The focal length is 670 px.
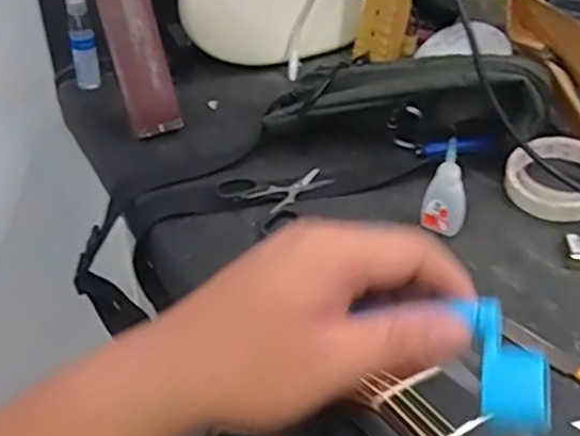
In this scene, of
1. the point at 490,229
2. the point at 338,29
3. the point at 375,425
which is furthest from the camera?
the point at 338,29

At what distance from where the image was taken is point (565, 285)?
541 mm

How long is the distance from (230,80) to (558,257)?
438 millimetres

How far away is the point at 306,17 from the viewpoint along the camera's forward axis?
2.699 ft

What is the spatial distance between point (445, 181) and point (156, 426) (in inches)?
14.12

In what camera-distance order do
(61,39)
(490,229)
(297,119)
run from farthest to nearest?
1. (61,39)
2. (297,119)
3. (490,229)

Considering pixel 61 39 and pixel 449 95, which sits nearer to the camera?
pixel 449 95

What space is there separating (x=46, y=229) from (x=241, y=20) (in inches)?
17.98

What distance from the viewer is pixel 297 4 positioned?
0.811 meters

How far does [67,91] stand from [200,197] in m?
0.326

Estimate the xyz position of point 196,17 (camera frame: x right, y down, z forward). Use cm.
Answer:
(-10.6, -22.7, 75.1)

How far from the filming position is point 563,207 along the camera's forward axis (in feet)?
1.928

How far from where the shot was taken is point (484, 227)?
0.601m

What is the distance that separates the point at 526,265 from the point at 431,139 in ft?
0.532

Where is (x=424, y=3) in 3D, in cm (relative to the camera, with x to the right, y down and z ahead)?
(18.5, -29.5, 93.3)

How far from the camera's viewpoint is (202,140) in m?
0.715

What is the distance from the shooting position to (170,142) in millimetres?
712

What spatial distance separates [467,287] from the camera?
0.300 m

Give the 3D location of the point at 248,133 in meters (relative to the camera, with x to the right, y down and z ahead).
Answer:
(-0.044, -0.091, 0.721)

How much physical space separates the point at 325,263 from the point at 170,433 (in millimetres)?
100

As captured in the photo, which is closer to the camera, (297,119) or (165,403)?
(165,403)

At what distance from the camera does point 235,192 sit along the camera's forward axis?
2.044ft

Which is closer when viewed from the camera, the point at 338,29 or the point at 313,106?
the point at 313,106
